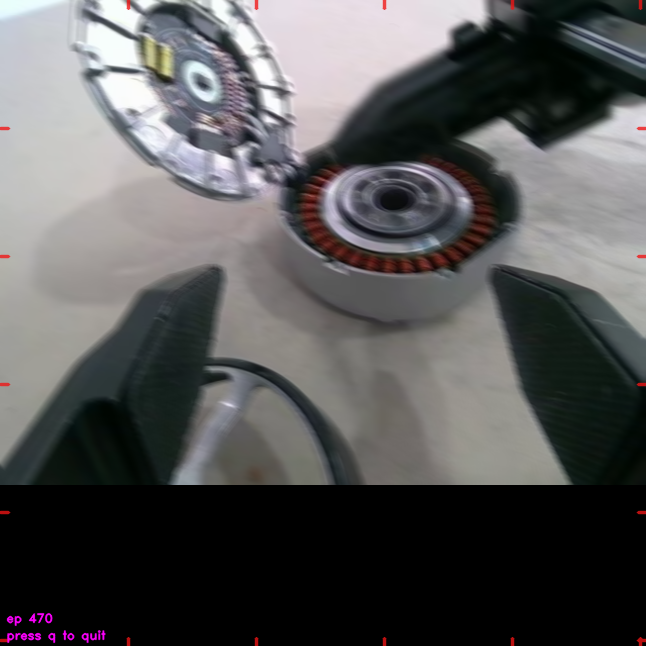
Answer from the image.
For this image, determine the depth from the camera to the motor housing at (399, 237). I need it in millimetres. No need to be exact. 151 mm
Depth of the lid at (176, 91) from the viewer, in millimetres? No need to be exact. 143 mm
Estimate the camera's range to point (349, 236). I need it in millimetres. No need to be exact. 153 mm
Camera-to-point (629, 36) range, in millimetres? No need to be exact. 104 mm
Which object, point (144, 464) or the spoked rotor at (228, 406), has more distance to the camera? The spoked rotor at (228, 406)
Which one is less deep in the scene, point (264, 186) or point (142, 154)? Point (142, 154)
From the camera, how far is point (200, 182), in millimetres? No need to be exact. 139 mm
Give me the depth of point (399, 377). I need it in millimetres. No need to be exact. 138 mm
